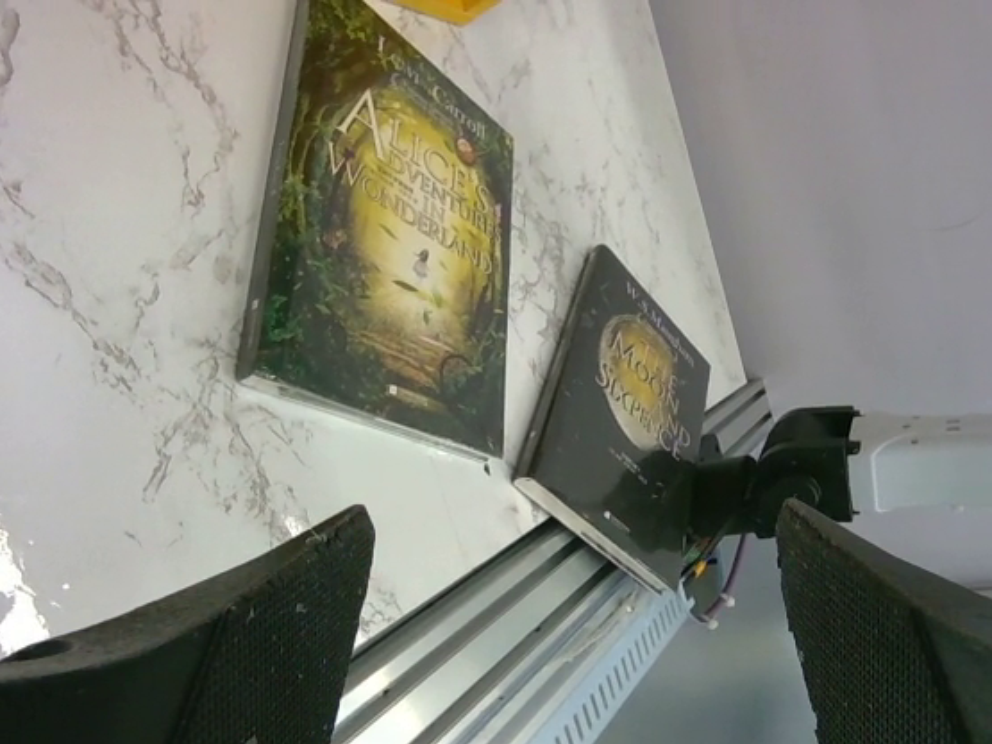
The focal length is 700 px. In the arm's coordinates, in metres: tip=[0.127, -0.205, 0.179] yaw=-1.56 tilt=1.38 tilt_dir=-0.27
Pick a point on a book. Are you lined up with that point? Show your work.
Book: at (376, 321)
Where the gripper would land if lowered vertically: (160, 585)
Error right in the picture ≈ 0.063 m
Error up in the picture ≈ 0.128 m
Picture right, in the arm's axes = (cos(yaw), sin(yaw)) = (cos(-1.56), sin(-1.56)) = (0.011, -1.000)
Picture up, in the arm's axes = (-sin(yaw), cos(yaw)) = (1.000, 0.011)
Move = error right · picture right + error up · picture up = 0.063 · (0.011, -1.000) + 0.128 · (1.000, 0.011) = (0.129, -0.062) m
New position = tip + move = (0.127, -0.205) + (0.129, -0.062) = (0.256, -0.267) m
Distance to move = √(0.129² + (-0.062)²) = 0.143 m
Lined up (within 0.02 m)? 0.143 ≥ 0.02, so no
